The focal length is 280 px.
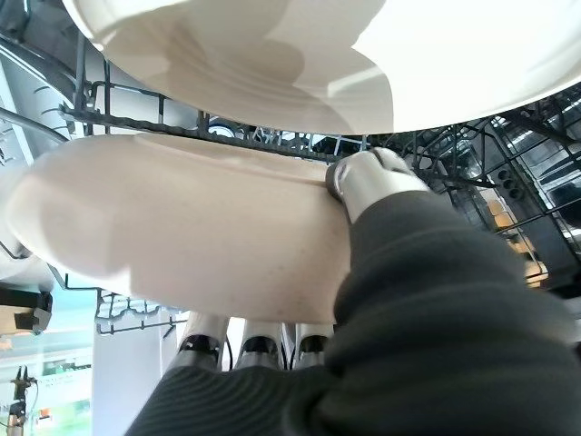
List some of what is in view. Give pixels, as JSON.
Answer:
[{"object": "cream plate", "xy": [182, 227]}]

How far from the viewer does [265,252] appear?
90 millimetres
